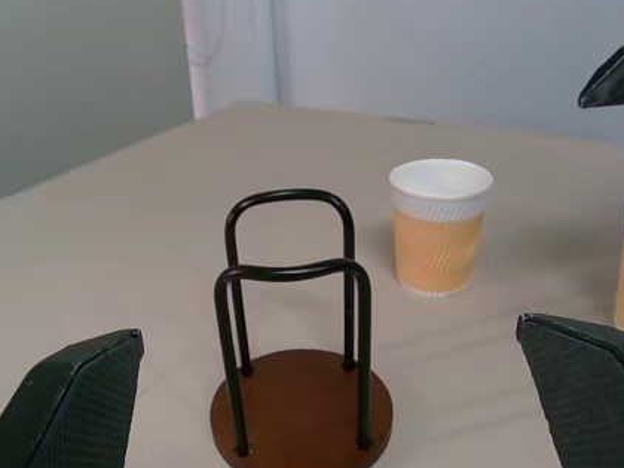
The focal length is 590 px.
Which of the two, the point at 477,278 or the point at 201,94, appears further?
the point at 201,94

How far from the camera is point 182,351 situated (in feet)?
1.25

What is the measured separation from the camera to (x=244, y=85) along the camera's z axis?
1.03m

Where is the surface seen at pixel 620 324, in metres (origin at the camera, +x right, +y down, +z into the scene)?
(0.199, 0.060, 0.394)

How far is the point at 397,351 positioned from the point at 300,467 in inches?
4.56

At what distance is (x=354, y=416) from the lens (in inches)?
12.47

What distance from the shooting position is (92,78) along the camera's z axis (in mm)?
853

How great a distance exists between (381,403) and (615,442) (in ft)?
0.85

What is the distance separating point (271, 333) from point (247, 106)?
1.883ft

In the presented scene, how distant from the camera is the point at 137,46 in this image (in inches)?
35.67

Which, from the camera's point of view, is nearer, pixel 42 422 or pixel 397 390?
pixel 42 422

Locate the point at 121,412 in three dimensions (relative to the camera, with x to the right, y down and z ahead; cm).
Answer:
(-3.0, 2.8, 8.8)

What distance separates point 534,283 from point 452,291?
6.1 centimetres

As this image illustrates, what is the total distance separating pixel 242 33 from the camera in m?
0.99

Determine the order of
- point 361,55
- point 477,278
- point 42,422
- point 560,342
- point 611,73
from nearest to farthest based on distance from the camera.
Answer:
1. point 42,422
2. point 560,342
3. point 611,73
4. point 477,278
5. point 361,55

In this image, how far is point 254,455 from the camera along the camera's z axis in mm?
294

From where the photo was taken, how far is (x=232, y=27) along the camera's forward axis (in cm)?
98.9

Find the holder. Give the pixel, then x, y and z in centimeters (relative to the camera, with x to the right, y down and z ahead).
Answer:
(305, 434), at (-0.4, 10.7, 30.6)
